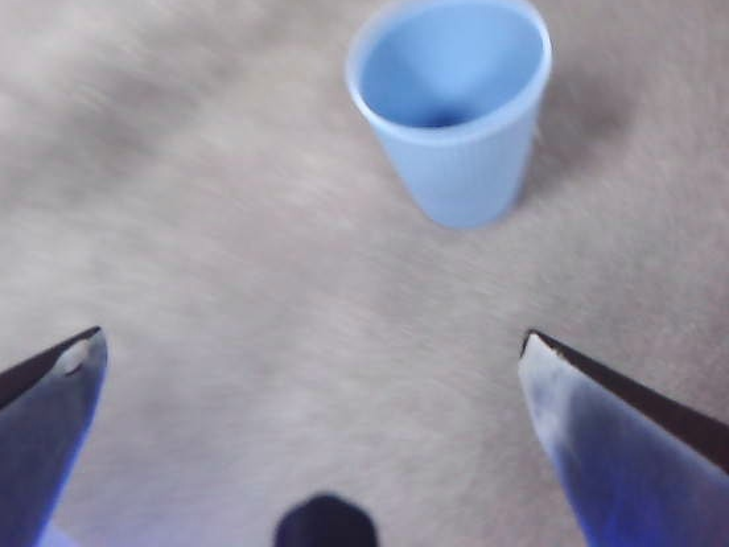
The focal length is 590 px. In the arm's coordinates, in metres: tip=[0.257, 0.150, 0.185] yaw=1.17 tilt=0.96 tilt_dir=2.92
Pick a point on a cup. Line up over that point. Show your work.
Cup: pixel (448, 68)
Spot straight below the gripper: (404, 481)
Error right in the image: about 0.045 m
Error up in the image: about 0.182 m
Image right, in the arm's axes = (cos(yaw), sin(yaw)) = (cos(1.17), sin(1.17)) = (0.390, 0.921)
Image up, in the arm's axes = (-sin(yaw), cos(yaw)) = (-0.921, 0.390)
Move = error right * image right + error up * image up = 0.045 * (0.390, 0.921) + 0.182 * (-0.921, 0.390) = (-0.150, 0.112) m
New position = tip + move = (0.257, 0.150) + (-0.150, 0.112) = (0.107, 0.262) m
Length of the move = sqrt((-0.150)^2 + 0.112^2) = 0.187 m
Lined up before the move (within 0.02 m)? 0.187 >= 0.02, so no
